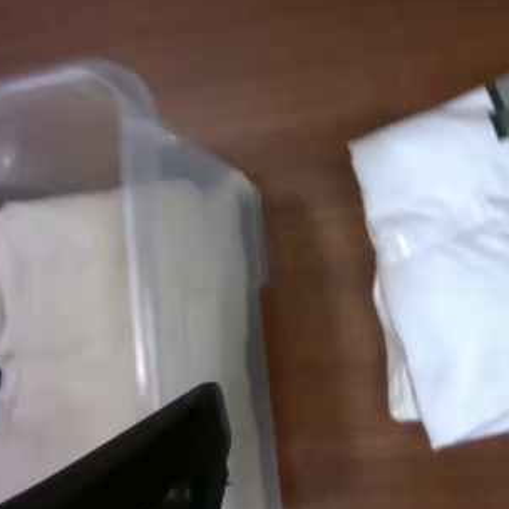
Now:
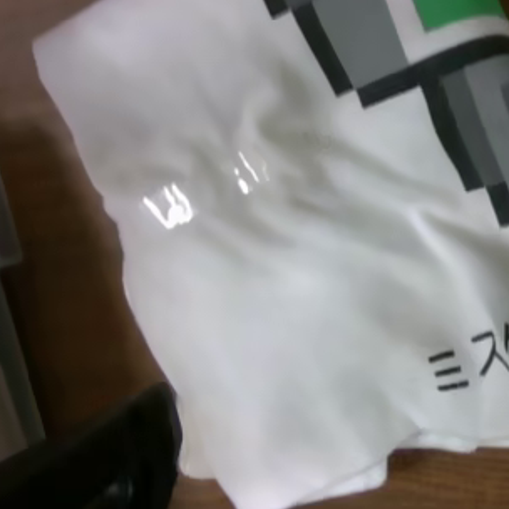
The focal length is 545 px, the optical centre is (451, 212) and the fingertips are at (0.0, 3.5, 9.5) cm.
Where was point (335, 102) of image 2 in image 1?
out of view
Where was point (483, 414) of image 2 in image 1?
out of view
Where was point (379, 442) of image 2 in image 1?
out of view
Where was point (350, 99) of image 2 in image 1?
out of view
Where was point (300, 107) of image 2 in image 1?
[504, 186]
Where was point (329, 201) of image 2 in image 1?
out of view
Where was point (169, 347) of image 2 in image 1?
[408, 322]
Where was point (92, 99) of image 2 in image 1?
[384, 175]
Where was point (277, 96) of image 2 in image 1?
[494, 180]
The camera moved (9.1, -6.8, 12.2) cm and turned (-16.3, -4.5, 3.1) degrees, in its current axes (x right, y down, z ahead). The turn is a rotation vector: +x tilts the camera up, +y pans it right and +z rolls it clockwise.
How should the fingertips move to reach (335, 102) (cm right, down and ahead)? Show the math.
Match in image 1: out of view, so can't triangulate
Depth ≈ 15.2 cm
Right of the camera = (x - centre x) * depth / focal length = (335 - 451) * 15.2 / 545 = -3.2 cm
Down from the camera = (y - centre y) * depth / focal length = (102 - 212) * 15.2 / 545 = -3.1 cm
Offset = (right, down, depth) - fingertips = (-3.2, -3.1, 15.2) - (0.0, 3.5, 9.5) = (-3.2, -6.6, 5.7) cm
Would closing now pinch that exact spot? no
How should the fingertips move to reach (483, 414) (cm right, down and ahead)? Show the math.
Match in image 1: out of view, so can't triangulate
Depth ≈ 16.1 cm
Right of the camera = (x - centre x) * depth / focal length = (483 - 451) * 16.1 / 545 = 0.9 cm
Down from the camera = (y - centre y) * depth / focal length = (414 - 212) * 16.1 / 545 = 6.0 cm
Offset = (right, down, depth) - fingertips = (0.9, 6.0, 16.1) - (0.0, 3.5, 9.5) = (0.9, 2.5, 6.6) cm
Would closing now pinch that exact spot? no
